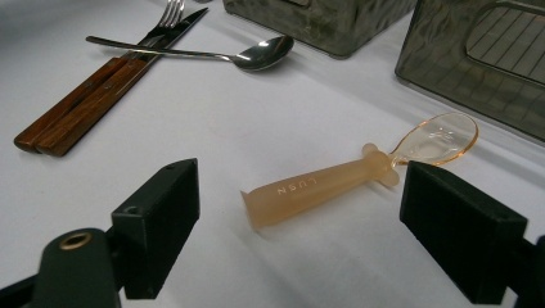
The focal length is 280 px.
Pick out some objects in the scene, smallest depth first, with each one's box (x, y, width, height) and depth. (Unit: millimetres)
1. beige plastic spoon: [242, 113, 236, 117], 158 mm
2. wooden handled knife: [14, 8, 194, 149], 177 mm
3. metal spoon: [86, 36, 208, 35], 209 mm
4. gray translucent plastic basket: [396, 0, 149, 141], 218 mm

